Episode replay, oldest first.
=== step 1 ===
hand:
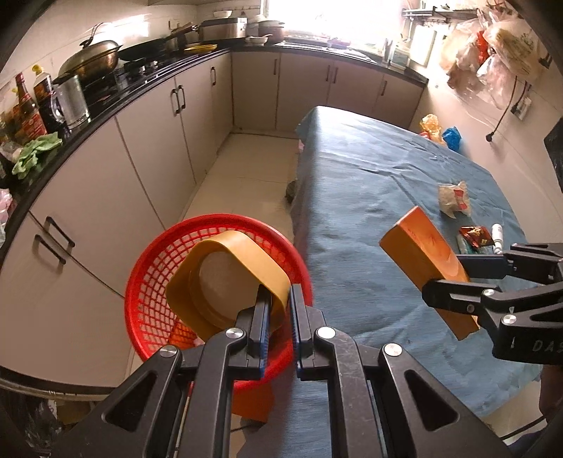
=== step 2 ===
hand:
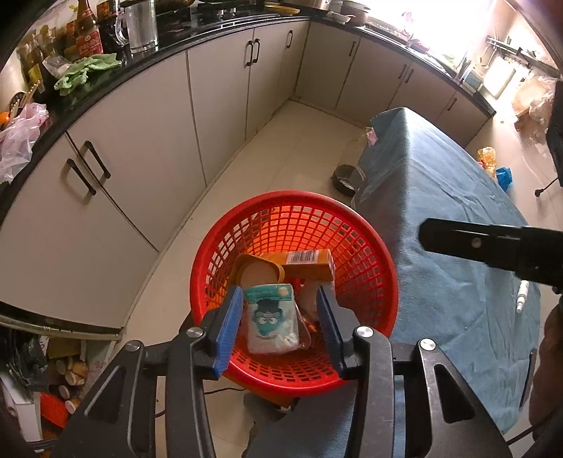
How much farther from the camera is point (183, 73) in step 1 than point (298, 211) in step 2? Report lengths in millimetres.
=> 464
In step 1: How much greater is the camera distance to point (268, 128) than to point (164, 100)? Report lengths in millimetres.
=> 969
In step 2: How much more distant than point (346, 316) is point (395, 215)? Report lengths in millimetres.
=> 186
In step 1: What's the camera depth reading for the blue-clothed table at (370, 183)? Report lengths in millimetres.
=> 335
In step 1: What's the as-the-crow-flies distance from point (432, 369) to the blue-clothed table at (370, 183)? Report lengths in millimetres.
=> 295
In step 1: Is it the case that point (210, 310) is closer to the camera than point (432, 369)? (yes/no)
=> Yes.
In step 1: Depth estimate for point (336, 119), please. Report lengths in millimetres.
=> 469
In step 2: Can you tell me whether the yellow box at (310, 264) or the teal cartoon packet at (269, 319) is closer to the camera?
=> teal cartoon packet
